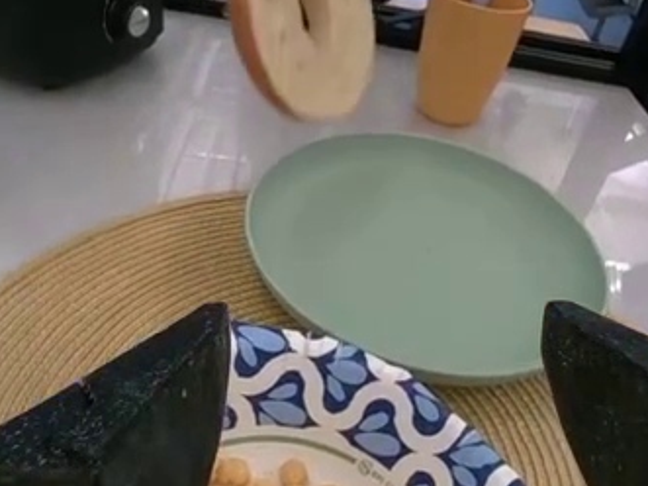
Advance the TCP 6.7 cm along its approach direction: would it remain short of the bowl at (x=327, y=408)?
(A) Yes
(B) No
(A) Yes

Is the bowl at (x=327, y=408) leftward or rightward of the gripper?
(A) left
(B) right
(A) left

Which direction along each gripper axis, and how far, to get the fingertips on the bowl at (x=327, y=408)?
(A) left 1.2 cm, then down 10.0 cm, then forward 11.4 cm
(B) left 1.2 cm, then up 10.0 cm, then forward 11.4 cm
(A) left 1.2 cm, then down 10.0 cm, then forward 11.4 cm

